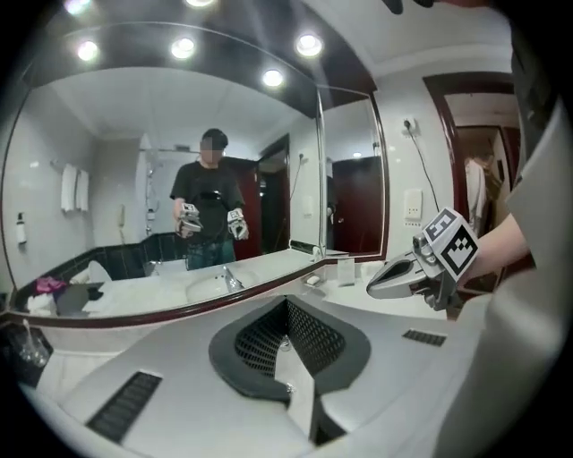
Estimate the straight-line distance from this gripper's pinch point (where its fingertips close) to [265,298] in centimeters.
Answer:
39.9

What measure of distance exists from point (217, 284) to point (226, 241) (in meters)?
0.426

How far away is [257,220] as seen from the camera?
191.5 cm

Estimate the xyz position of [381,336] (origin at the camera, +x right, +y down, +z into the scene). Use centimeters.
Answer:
(30.6, 34.3, 29.9)

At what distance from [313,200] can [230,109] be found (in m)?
1.179

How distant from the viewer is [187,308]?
28.9 cm

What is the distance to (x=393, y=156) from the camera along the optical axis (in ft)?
1.891

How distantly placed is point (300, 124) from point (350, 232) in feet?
4.199

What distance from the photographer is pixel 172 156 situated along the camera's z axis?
1.436 m

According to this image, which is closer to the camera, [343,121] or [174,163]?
[343,121]

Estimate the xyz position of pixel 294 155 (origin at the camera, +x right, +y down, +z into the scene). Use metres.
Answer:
(0.092, -0.683, 1.173)

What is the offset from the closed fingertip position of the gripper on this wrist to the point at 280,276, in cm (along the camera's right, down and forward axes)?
(-2.2, 13.4, 38.8)

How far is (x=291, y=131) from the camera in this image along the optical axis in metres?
1.162

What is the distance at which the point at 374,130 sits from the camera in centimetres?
62.4

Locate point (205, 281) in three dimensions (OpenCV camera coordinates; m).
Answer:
(-0.444, 0.302, 0.669)

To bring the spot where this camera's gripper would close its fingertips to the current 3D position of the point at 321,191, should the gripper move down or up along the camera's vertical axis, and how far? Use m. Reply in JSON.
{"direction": "up", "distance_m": 0.324}

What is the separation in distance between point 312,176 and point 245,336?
109.9 centimetres

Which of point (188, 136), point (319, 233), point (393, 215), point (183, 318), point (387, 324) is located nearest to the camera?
point (183, 318)

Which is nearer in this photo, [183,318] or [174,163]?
[183,318]

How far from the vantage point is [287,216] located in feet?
4.315

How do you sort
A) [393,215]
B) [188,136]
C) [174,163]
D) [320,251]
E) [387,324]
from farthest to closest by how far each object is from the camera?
[174,163] > [188,136] > [320,251] > [393,215] > [387,324]

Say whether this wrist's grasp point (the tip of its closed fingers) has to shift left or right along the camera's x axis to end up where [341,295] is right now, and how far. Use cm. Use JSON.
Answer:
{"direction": "right", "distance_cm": 25.2}

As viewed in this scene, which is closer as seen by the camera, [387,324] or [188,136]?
[387,324]

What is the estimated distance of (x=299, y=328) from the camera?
83 millimetres

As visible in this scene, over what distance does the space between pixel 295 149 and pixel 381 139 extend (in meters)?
0.749

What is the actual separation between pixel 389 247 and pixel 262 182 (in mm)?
1646

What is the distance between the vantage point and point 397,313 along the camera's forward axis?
1.229 feet
